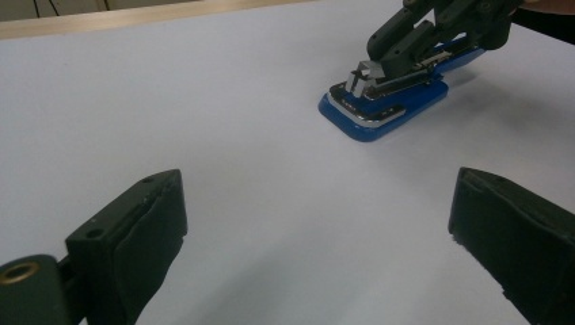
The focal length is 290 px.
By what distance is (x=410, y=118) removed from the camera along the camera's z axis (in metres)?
0.247

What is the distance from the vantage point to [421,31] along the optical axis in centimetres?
20.3

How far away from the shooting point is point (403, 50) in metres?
0.201

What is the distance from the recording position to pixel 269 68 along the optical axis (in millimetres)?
279

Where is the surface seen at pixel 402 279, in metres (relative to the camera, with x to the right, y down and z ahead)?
(0.060, 0.061, 0.152)

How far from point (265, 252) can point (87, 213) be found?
3.77 inches

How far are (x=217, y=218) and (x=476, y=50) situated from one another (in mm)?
303

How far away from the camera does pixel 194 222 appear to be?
159 mm

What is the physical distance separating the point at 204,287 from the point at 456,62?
29.6cm

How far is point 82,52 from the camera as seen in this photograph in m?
0.256

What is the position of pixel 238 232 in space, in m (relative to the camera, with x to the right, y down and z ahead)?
(-0.026, 0.038, 0.158)

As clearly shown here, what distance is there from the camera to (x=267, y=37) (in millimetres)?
324

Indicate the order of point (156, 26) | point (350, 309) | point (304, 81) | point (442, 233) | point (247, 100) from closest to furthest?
point (350, 309) < point (442, 233) < point (247, 100) < point (304, 81) < point (156, 26)

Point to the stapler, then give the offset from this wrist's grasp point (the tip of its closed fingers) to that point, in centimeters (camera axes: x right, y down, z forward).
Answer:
(379, 118), offset (5.9, -4.0, 10.9)

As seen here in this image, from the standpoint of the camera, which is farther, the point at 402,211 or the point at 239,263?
the point at 402,211

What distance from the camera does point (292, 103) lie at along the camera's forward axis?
0.806 ft

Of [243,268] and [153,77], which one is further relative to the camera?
[153,77]

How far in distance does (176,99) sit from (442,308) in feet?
0.722
